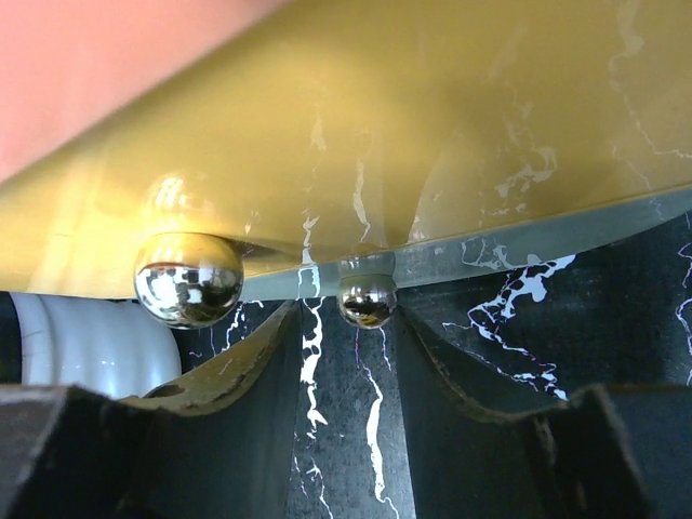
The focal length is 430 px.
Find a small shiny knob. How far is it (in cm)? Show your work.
Pixel: (188, 273)
Opposite edges: (134, 280), (242, 280)
Size in the image = 242 - 134 = 108 px
Real size ≈ 2.2 cm
Depth = focal length * real size / size in the image = 430 * 2.2 / 108 = 8.8 cm
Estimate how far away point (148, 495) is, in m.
0.038
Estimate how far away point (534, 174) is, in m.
0.074
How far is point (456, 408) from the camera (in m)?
0.072
